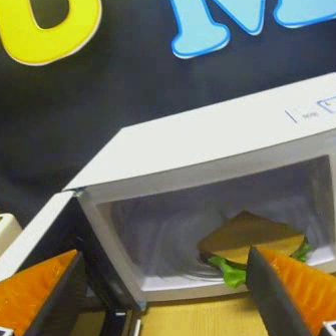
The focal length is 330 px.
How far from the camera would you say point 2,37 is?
2.123ft

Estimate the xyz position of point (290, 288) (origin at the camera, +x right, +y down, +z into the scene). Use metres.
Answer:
(0.045, 0.053, 0.110)

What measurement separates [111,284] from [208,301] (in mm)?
135

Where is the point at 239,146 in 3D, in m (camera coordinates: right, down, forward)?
(0.069, -0.022, 0.313)

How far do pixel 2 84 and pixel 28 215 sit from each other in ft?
1.289

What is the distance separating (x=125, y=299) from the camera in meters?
0.391

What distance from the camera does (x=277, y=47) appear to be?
0.548 m

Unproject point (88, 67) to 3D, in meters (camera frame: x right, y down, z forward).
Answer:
(-0.166, -0.236, 0.639)

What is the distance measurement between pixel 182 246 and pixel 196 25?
446 millimetres

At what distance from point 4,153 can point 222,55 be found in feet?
1.942

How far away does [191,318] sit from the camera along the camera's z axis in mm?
390

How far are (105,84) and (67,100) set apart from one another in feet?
0.329

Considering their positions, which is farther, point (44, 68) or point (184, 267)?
point (44, 68)

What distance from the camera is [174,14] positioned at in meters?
0.561

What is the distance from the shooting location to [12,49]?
654 millimetres

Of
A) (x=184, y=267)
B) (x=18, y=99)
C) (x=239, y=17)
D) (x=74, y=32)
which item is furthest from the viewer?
(x=18, y=99)

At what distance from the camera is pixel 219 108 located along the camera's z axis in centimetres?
50.6

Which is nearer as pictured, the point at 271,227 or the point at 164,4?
the point at 271,227

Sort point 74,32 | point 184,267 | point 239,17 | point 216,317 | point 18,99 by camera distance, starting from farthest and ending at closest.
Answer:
point 18,99 → point 74,32 → point 239,17 → point 184,267 → point 216,317

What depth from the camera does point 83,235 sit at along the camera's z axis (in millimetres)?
343

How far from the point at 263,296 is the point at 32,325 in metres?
0.089

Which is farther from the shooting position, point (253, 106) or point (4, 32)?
point (4, 32)

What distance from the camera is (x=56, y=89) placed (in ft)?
2.206
